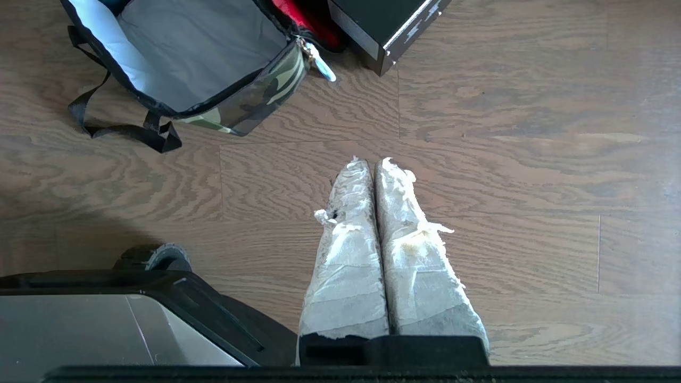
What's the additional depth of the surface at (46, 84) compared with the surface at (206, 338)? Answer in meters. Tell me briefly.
Roughly 0.245 meters farther from the camera.
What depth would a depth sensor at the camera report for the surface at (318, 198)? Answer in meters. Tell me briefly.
Somewhere near 0.565 meters.
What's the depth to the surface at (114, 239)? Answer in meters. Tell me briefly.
0.595 meters from the camera.
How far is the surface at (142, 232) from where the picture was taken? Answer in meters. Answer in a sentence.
It's about 0.590 meters away.
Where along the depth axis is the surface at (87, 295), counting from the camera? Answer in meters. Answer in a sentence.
The depth is 0.333 meters.
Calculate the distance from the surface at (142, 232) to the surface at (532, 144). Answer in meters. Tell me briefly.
Approximately 0.662 meters.
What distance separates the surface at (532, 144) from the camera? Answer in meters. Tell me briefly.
Approximately 0.536 meters.
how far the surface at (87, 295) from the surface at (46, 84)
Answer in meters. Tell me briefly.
Estimated: 0.457 meters.
